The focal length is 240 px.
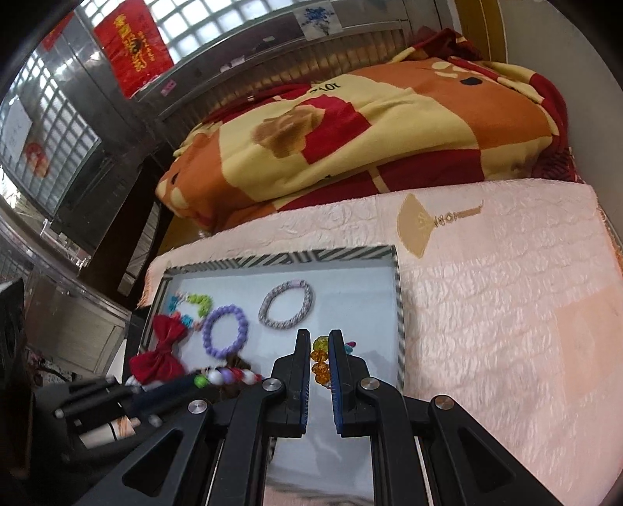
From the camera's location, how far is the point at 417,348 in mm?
194

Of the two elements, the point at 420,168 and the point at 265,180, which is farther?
the point at 265,180

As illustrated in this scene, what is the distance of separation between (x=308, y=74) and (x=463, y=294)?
51.9 centimetres

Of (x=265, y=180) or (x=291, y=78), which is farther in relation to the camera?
(x=291, y=78)

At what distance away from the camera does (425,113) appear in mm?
189

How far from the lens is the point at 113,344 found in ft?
5.03

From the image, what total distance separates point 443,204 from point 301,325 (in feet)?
0.68

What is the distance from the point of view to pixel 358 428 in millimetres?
68

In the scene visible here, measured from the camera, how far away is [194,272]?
316mm

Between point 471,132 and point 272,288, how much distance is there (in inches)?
11.04

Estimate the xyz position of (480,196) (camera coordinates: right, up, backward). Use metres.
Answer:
(0.193, 0.093, -0.219)

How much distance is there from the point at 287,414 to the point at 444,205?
25.9 cm

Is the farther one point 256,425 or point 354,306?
point 354,306

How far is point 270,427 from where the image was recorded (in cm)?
6.7

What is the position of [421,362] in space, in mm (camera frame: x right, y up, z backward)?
(95, -76, -187)

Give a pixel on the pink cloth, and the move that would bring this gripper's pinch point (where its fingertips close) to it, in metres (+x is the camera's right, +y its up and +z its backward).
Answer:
(506, 311), offset (0.184, 0.002, -0.046)

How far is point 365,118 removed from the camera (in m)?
0.22

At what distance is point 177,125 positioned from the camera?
445mm
